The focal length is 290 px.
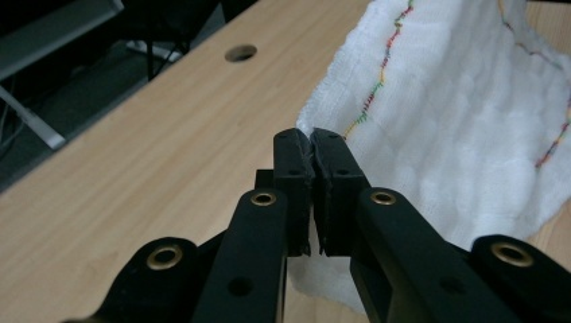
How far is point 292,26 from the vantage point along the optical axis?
0.463 m

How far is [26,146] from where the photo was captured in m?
1.449

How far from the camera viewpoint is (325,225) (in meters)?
0.085

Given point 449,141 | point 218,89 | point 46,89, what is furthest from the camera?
point 46,89

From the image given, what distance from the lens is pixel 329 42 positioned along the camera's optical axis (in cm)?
41.6

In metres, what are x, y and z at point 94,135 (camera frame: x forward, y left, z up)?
(0.362, 0.238, 0.033)

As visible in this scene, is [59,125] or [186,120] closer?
[186,120]

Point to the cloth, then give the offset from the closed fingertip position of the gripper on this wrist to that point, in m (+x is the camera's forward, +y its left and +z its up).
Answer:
(459, 113), offset (0.088, -0.110, 0.035)

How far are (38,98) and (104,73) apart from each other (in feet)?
1.230

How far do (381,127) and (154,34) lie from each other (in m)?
1.201

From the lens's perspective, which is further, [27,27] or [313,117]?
[27,27]

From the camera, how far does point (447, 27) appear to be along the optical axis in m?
0.190

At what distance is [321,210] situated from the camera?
8.8 centimetres

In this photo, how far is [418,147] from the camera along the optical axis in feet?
0.550

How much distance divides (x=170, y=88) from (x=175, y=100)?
1.31 inches

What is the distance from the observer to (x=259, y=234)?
6.3 cm

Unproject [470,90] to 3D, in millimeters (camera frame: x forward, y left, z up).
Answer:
(206, -132, 51)

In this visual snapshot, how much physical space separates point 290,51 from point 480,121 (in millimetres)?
276
